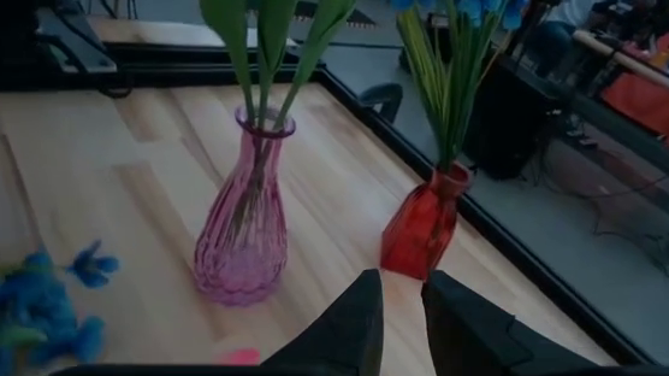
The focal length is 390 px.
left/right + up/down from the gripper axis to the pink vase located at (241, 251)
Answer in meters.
left 0.100 m; down 0.061 m

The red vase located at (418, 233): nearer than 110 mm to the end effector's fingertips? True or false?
false

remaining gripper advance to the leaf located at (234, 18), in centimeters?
8.8 cm

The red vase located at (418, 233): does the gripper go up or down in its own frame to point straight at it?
down

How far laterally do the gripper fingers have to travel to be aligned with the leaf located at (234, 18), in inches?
left 2.7 in

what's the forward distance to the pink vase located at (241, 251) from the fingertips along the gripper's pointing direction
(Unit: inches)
6.0 in

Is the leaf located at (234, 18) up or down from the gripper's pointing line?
up

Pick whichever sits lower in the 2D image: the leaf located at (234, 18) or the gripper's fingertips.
the gripper's fingertips

